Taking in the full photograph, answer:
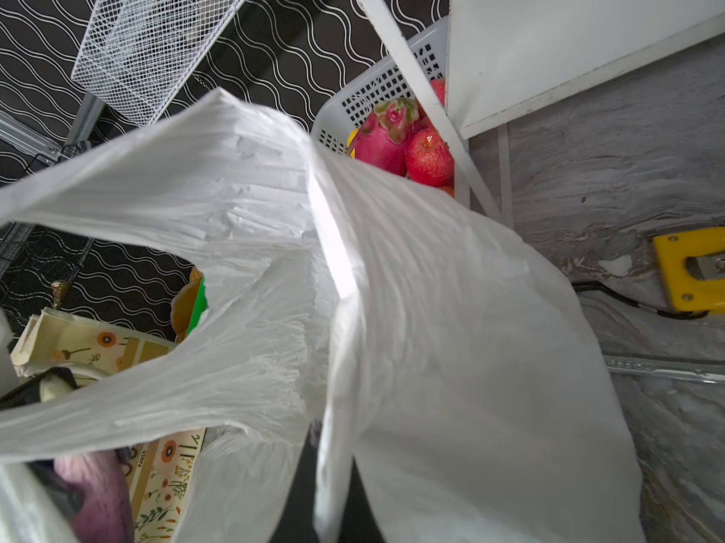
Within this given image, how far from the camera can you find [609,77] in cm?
19.6

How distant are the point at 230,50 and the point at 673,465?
67.0cm

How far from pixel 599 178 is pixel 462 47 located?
0.184 metres

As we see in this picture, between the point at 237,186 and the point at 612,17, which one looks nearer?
the point at 237,186

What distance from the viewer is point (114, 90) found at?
1.229ft

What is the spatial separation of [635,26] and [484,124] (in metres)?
0.083

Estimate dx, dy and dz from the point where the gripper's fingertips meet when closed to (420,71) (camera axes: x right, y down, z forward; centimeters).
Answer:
(4.9, -17.0, 10.6)

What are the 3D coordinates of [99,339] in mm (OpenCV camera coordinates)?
(-434, 105, 454)

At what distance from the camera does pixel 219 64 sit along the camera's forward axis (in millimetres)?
488

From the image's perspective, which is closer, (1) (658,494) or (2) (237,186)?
(2) (237,186)

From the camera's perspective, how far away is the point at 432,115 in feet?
0.743

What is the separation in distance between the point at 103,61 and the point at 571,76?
19.58 inches

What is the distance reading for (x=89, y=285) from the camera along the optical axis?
0.630 m

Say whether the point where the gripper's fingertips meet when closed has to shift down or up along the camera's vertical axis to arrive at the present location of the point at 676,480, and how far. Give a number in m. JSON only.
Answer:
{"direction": "down", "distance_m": 0.080}

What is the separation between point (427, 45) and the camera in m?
0.439

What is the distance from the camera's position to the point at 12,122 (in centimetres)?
54.9

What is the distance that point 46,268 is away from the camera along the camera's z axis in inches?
22.32

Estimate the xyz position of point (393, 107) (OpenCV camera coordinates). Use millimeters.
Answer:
(35, -185, 368)

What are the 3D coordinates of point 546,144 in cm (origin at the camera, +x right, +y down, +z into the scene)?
(21.0, -13.9, 37.8)

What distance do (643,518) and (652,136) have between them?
29.9 cm

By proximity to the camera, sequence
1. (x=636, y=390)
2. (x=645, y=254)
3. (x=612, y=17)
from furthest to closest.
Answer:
(x=645, y=254), (x=636, y=390), (x=612, y=17)

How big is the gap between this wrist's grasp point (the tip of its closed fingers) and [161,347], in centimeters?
56.6

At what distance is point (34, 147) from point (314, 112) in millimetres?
633

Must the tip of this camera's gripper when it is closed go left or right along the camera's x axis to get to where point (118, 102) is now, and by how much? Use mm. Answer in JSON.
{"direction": "left", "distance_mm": 337}

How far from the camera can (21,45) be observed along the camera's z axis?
44.9 cm

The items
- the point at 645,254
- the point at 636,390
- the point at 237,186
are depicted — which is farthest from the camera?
the point at 645,254

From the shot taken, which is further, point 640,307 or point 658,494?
point 640,307
